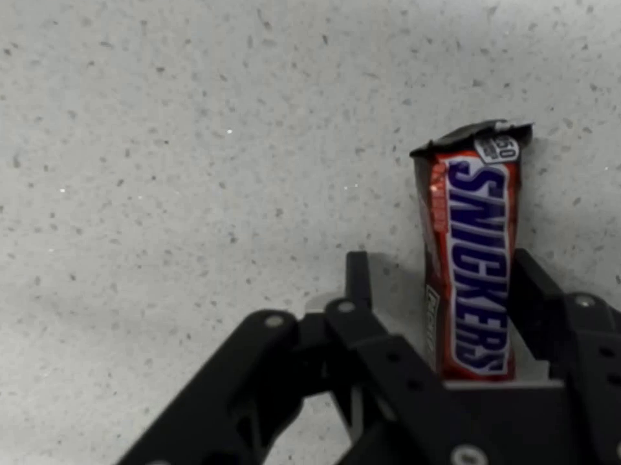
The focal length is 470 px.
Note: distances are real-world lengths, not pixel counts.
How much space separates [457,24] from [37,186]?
0.157 m

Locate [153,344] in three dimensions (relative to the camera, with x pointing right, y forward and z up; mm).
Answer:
(-63, 197, -45)

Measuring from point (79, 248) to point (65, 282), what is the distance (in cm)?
1.7

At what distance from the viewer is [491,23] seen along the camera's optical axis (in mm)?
143

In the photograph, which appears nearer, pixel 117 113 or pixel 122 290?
pixel 117 113

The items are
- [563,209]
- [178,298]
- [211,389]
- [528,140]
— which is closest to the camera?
[211,389]

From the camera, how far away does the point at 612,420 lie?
0.235 ft

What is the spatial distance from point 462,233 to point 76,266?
0.474ft

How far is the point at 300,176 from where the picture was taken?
0.547 ft

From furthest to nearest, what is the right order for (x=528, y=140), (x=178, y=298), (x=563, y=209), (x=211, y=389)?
1. (x=178, y=298)
2. (x=563, y=209)
3. (x=528, y=140)
4. (x=211, y=389)

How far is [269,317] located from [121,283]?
3.67 inches

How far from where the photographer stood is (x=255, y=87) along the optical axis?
15.9cm

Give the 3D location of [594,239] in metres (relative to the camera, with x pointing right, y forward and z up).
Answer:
(0.101, 0.160, -0.002)

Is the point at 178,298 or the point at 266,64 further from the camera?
the point at 178,298

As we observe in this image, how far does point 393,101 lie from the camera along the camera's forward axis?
15.4 centimetres

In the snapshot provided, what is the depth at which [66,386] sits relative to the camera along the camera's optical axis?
0.684ft

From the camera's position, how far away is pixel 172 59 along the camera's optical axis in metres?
0.159

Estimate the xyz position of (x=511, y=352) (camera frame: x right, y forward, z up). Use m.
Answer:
(0.070, 0.159, -0.042)

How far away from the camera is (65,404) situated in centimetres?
21.2

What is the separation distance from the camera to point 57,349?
7.98 inches

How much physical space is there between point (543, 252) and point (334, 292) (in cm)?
7.7

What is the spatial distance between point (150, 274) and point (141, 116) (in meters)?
0.059

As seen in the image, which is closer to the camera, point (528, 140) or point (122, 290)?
point (528, 140)
